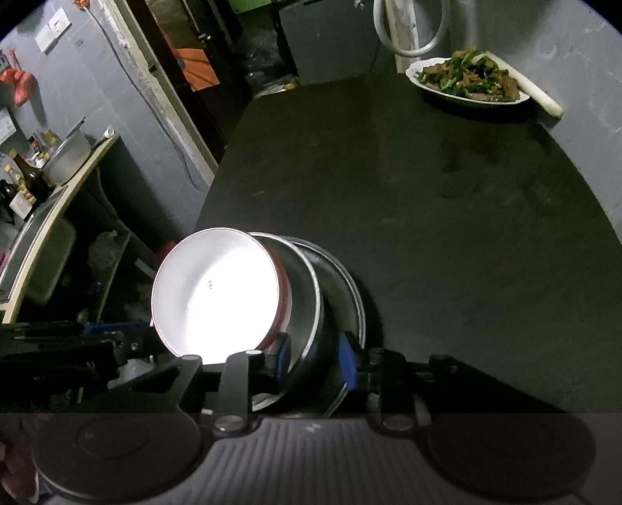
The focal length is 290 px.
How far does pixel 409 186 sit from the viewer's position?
28.1 centimetres

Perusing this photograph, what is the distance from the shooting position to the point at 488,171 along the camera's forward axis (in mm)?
267

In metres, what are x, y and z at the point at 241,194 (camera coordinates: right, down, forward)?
(-0.092, -0.091, 0.342)

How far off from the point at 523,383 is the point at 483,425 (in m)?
0.16

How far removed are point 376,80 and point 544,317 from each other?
1.544 ft

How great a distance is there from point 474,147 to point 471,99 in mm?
91

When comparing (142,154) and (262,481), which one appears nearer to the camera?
(262,481)

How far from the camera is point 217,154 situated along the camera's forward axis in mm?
1019

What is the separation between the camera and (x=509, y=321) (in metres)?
0.18

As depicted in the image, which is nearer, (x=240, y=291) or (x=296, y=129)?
(x=240, y=291)

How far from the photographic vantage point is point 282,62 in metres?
1.36

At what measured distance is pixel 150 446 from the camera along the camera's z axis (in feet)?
0.14

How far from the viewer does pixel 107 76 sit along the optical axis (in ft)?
1.92

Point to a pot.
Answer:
(66, 159)

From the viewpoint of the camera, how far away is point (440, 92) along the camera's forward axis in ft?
1.02

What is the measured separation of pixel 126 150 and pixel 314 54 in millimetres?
808

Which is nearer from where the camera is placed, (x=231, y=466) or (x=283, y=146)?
(x=231, y=466)

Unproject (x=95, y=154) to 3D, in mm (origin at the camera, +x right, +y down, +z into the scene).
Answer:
(-766, -393, 731)
